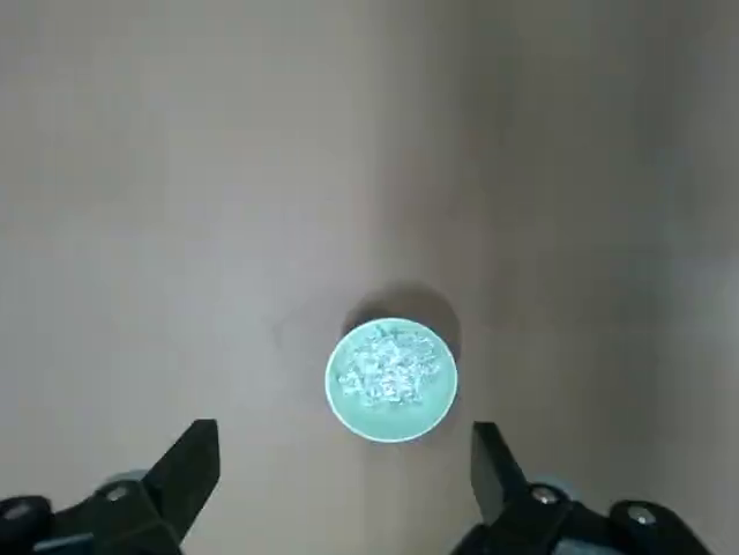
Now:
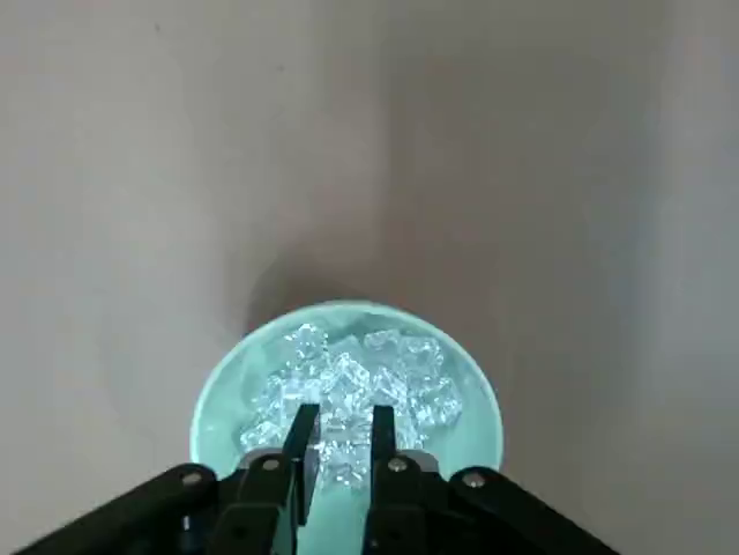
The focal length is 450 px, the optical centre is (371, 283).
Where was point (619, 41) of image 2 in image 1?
[517, 207]
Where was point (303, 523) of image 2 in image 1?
on the gripper
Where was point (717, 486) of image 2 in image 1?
[573, 420]
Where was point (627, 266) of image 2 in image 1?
[523, 306]
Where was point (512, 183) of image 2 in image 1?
[469, 266]
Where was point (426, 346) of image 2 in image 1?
[427, 339]
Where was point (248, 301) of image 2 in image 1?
[345, 315]
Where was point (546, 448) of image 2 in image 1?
[485, 395]
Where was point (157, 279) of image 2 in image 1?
[304, 303]
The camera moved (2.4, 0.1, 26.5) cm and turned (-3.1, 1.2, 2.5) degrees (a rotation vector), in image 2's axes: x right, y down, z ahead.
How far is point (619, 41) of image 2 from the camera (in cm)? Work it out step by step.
Same point in image 1: (517, 207)
Lens distortion: small
Corrected for the turn = (517, 207) rotated by (3.1, -1.2, -2.5) degrees = (504, 176)
Disparity in y = 176 - 41 = 135 px
Pixels from centre = 176 - 283 = -107 px
Depth = (focal length * move down - pixels from centre * move ahead) / disparity = (450 * 0.1 - (-107) * 26.5) / 135 = (45 - (-2835.5)) / 135 = 2880.5 / 135 = 21.3 cm
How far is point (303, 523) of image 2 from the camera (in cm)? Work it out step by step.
Same point in image 1: it moves with the camera, so can't triangulate
Depth ≈ 12.2 cm
